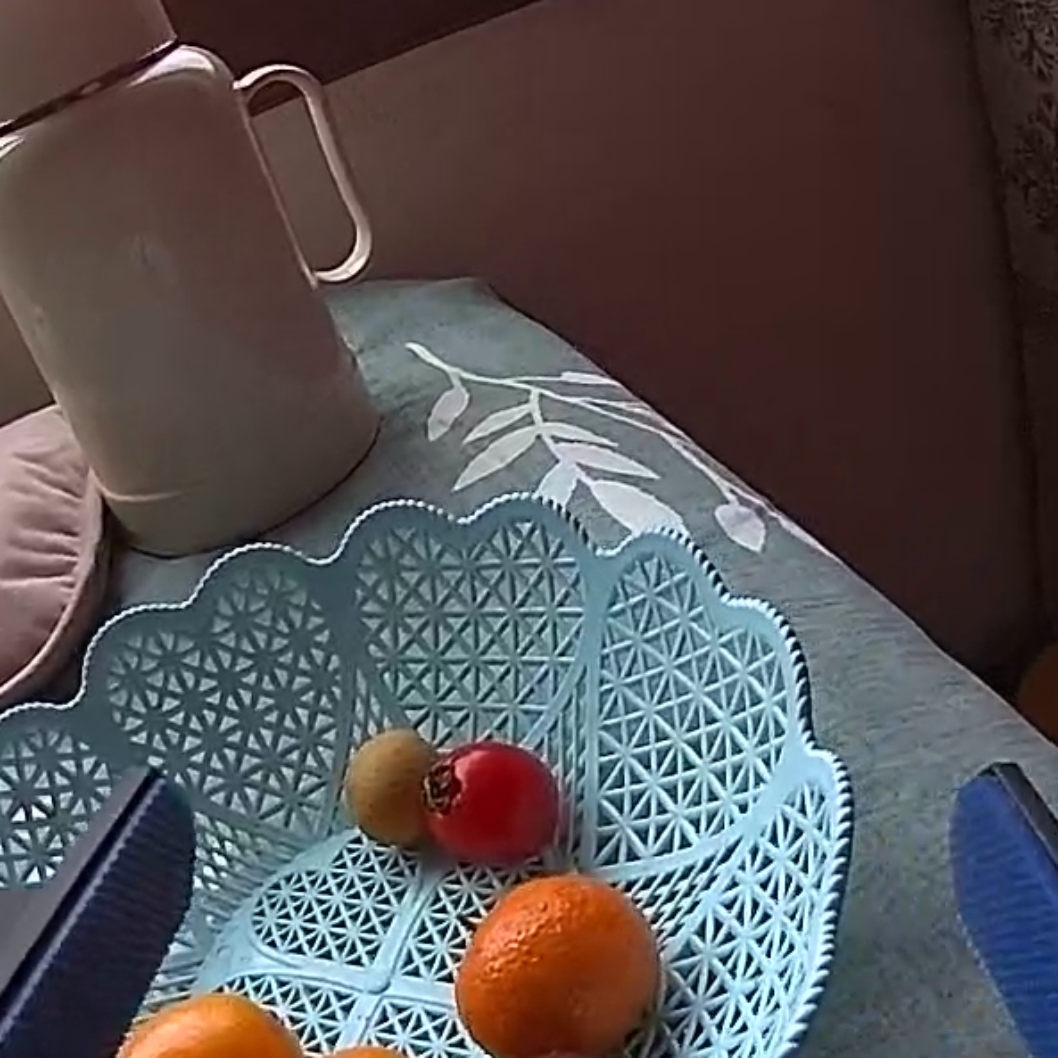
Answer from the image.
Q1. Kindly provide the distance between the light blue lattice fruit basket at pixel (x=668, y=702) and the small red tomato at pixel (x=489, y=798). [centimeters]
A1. 4.5 cm

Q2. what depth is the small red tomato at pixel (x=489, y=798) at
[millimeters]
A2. 237 mm

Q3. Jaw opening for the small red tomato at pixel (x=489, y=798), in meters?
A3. 0.030 m

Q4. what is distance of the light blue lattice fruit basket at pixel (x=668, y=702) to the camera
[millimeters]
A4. 240 mm

